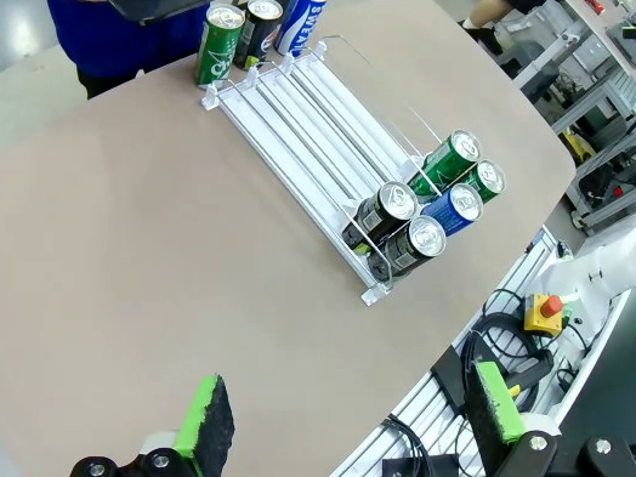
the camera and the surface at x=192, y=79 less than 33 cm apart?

No.

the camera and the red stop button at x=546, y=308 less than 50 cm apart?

No.

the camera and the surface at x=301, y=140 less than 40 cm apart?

No.

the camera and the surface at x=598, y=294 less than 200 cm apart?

Yes.

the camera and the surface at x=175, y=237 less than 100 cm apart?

Yes.

